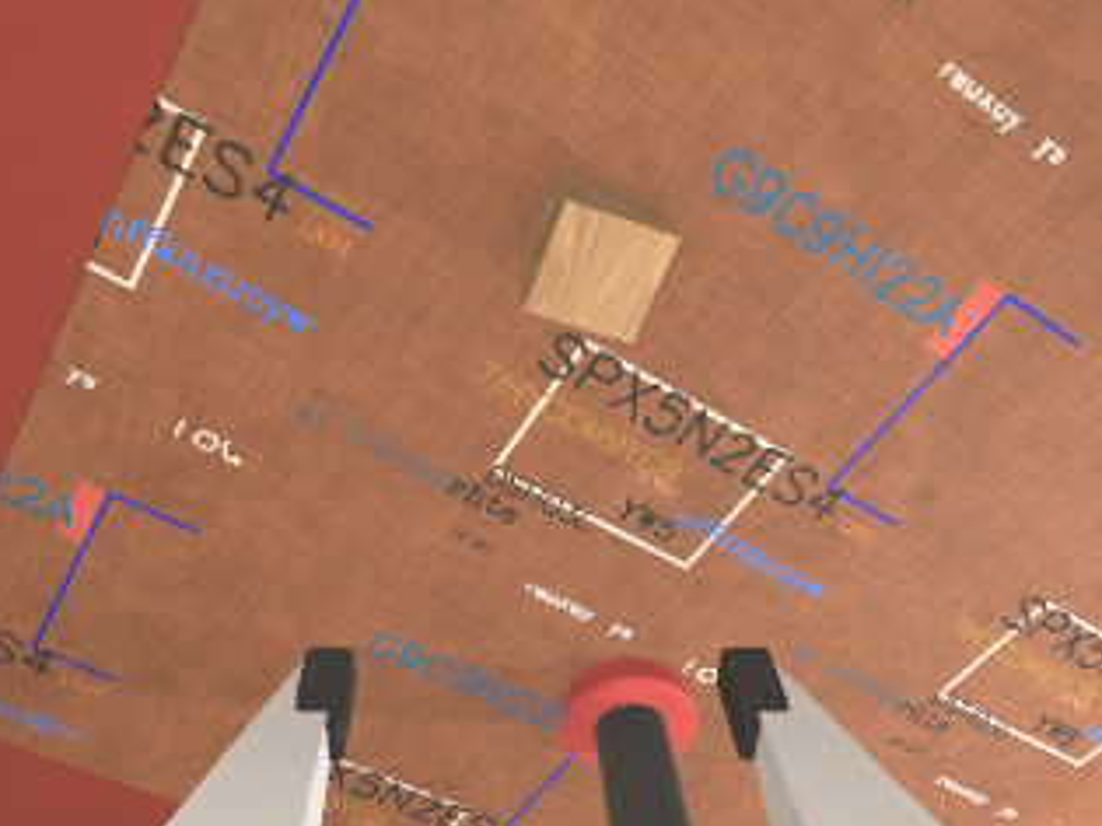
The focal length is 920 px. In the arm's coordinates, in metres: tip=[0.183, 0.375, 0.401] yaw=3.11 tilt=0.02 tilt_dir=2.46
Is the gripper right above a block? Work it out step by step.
Block: at (596, 257)
Where the gripper would land: (491, 167)
Error right in the picture ≈ 0.046 m
Error up in the picture ≈ -0.026 m
Picture right, in the arm's axes = (cos(yaw), sin(yaw)) = (cos(3.11), sin(3.11)) = (-1.000, 0.032)
Picture up, in the arm's axes = (-sin(yaw), cos(yaw)) = (-0.032, -1.000)
Move = error right × picture right + error up × picture up = 0.046 × (-1.000, 0.032) + (-0.026) × (-0.032, -1.000) = (-0.045, 0.027) m
Target = tip + move = (0.183, 0.375) + (-0.045, 0.027) = (0.138, 0.402) m
Length of the move = √((-0.045)² + 0.027²) = 0.052 m
Lined up (within 0.02 m)? 0.052 ≥ 0.02, so no
